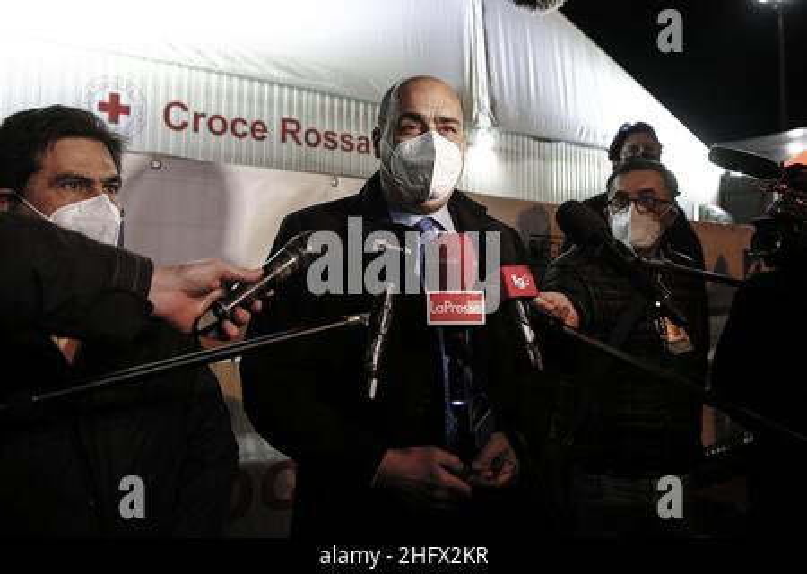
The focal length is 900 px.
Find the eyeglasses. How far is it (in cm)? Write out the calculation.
Location: (641, 205)
Edges: (608, 201), (675, 207)
Apparent size = √((675 - 608)² + (207 - 201)²) = 67 px
Physical size ≈ 15.8 cm
Distance from the camera = focal length · physical size / apparent size = 900 · 15.8 / 67 = 212.2 cm
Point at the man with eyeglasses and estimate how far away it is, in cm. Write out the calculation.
Location: (621, 395)
Edges: (624, 535), (635, 158)
Apparent size = √((635 - 624)² + (535 - 158)²) = 377 px
Physical size ≈ 82.5 cm
Distance from the camera = focal length · physical size / apparent size = 900 · 82.5 / 377 = 196.9 cm
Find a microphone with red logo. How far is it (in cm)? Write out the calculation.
Location: (519, 307)
Edges: (511, 266), (538, 370)
Apparent size = √((538 - 511)² + (370 - 266)²) = 107 px
Physical size ≈ 16.8 cm
Distance from the camera = focal length · physical size / apparent size = 900 · 16.8 / 107 = 141.3 cm
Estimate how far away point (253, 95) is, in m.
2.637
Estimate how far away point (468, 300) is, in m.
1.411
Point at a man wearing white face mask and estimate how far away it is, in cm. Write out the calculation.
Location: (409, 404)
Edges: (384, 537), (413, 78)
Apparent size = √((413 - 384)² + (537 - 78)²) = 460 px
Physical size ≈ 80.2 cm
Distance from the camera = focal length · physical size / apparent size = 900 · 80.2 / 460 = 156.9 cm
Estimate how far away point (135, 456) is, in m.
1.562
